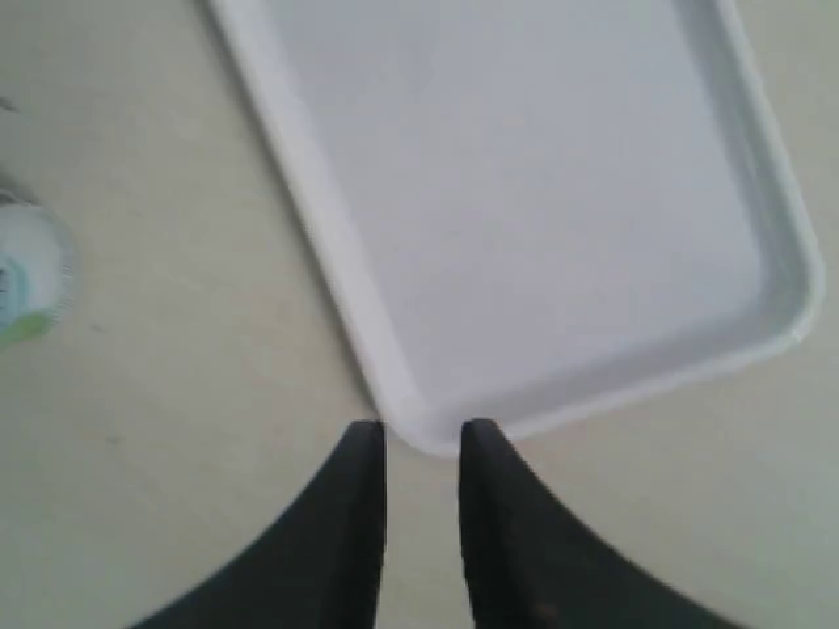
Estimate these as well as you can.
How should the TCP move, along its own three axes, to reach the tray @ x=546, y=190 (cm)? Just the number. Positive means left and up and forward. -5.7, +1.5, +18.1
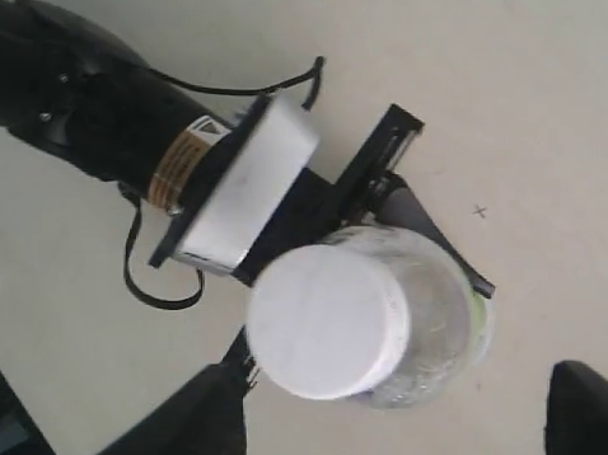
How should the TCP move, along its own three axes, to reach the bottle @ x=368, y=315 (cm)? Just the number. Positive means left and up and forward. +0.7, +0.1, +3.6
